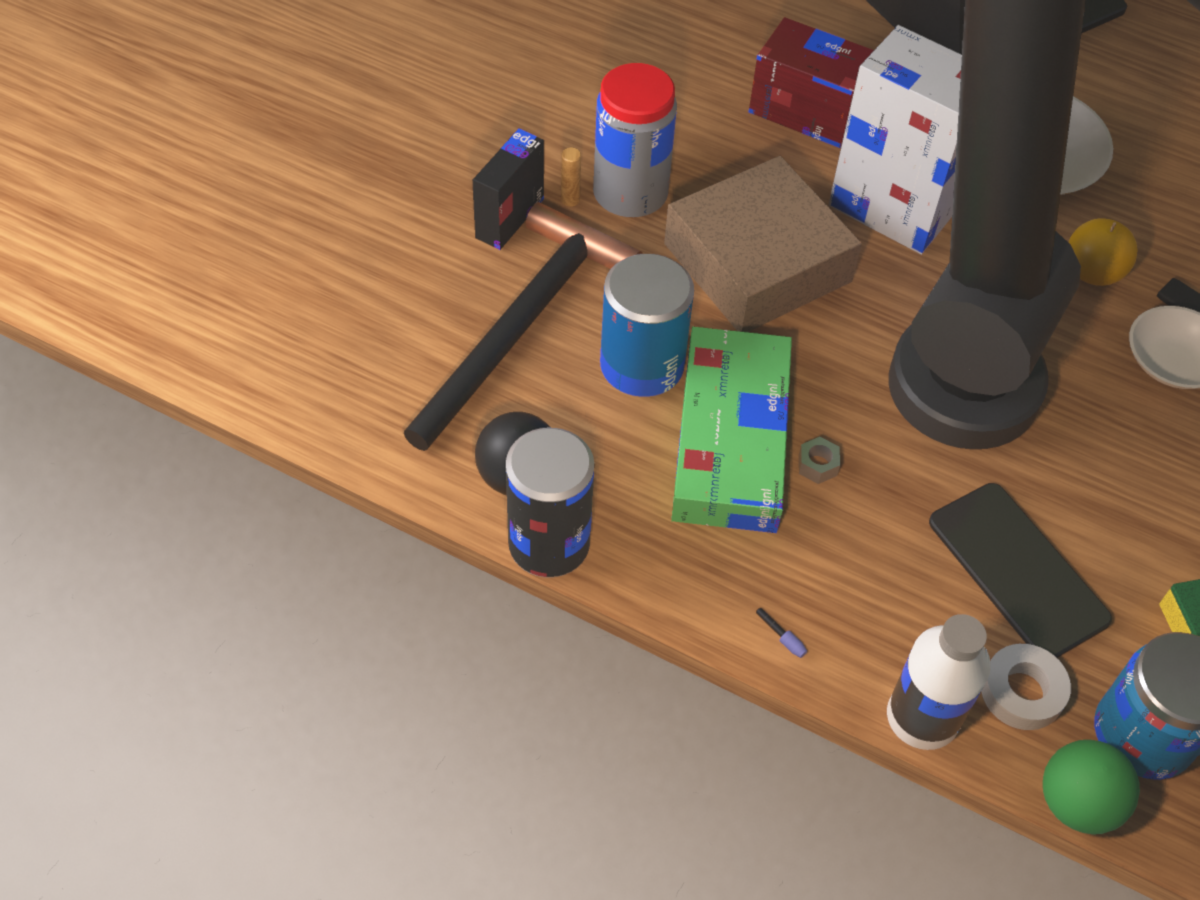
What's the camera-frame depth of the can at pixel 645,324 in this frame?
1.23 metres
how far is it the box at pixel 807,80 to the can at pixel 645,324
0.37 metres
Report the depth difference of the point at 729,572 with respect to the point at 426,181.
-0.23 metres
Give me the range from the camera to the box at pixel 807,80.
1.45 metres
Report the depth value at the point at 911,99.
1.30 metres
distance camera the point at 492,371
1.33 metres
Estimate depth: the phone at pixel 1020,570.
1.23 metres
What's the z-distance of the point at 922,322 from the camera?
1.22 metres
